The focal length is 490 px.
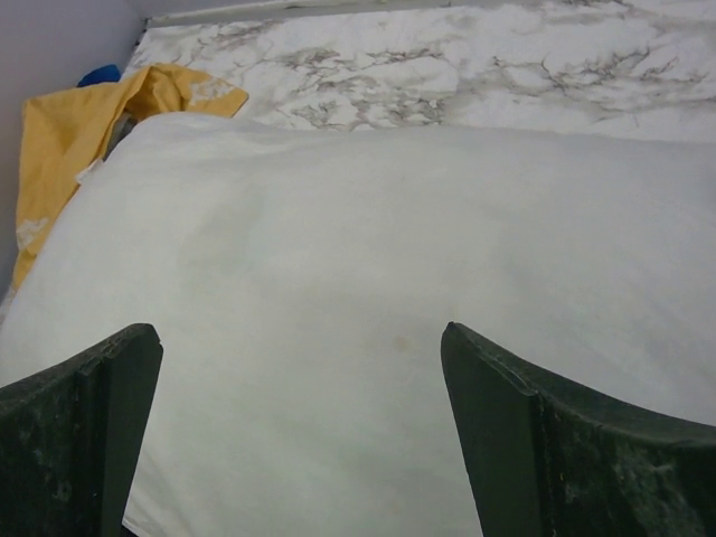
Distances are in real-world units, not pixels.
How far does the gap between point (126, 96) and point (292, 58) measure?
24.4 centimetres

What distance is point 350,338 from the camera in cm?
24.8

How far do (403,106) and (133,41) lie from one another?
62.3 cm

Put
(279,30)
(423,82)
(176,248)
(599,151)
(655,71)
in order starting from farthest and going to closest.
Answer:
(279,30) → (423,82) → (655,71) → (176,248) → (599,151)

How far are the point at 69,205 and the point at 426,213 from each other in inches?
13.52

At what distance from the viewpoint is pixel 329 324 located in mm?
254

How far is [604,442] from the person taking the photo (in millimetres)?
67

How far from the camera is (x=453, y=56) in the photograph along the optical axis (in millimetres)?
582

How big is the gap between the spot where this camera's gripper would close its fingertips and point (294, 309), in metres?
0.117

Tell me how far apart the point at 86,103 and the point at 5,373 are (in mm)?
477

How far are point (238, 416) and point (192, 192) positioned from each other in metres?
0.164

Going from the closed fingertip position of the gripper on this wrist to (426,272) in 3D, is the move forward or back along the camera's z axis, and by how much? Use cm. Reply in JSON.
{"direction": "forward", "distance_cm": 10.1}

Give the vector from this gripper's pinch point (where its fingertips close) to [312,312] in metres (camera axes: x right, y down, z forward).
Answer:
(-0.006, 0.004, 0.111)

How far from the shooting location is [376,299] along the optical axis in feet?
0.821

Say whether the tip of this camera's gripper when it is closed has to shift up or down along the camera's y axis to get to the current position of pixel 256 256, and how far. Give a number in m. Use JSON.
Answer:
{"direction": "up", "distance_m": 0.027}

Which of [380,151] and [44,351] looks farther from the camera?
[44,351]

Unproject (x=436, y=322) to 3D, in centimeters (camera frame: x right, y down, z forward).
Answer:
(3.7, 2.6, 23.5)

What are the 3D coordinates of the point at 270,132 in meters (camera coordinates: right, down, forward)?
(-0.070, -0.107, 0.379)

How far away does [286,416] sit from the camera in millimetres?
251

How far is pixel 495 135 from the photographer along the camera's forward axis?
292mm

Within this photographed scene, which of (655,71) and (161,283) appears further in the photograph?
(655,71)

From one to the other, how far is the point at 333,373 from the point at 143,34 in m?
0.913

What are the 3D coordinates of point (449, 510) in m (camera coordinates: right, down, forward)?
(0.039, 0.106, 0.214)

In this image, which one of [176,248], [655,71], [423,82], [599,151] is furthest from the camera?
[423,82]

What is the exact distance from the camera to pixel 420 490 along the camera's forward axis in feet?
0.722

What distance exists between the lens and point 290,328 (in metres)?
0.261

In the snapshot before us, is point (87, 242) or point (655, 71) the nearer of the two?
point (87, 242)
